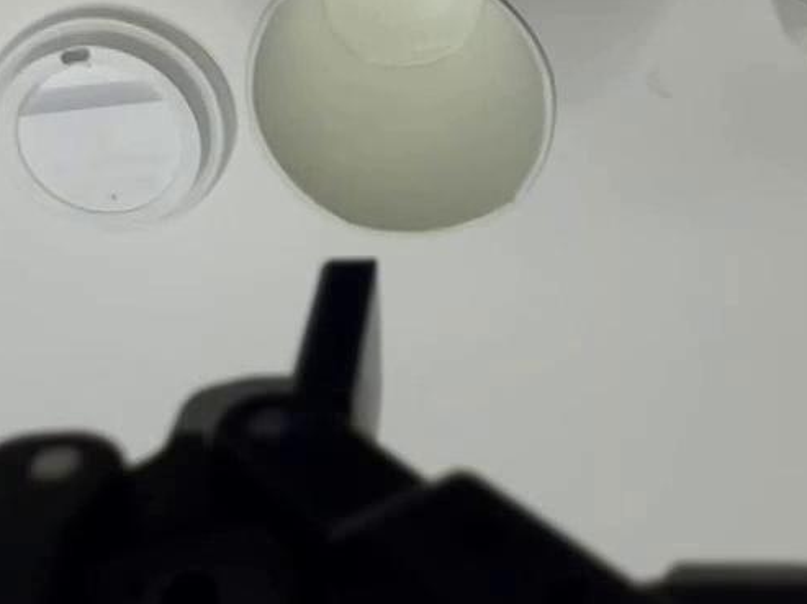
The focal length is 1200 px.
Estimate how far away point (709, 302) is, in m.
0.517
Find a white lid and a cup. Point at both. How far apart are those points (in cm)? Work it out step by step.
White lid: pixel (110, 95), depth ≈ 44.7 cm
Cup: pixel (401, 67), depth ≈ 44.5 cm
Offset across the image ≈ 10.9 cm
Depth offset = 44.7 - 44.5 = 0.2 cm
Distance = sqrt(offset across the image^2 + depth offset^2) = sqrt(10.9^2 + 0.2^2) = 10.9 cm
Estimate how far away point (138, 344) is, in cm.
51.3
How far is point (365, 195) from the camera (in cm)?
36.7
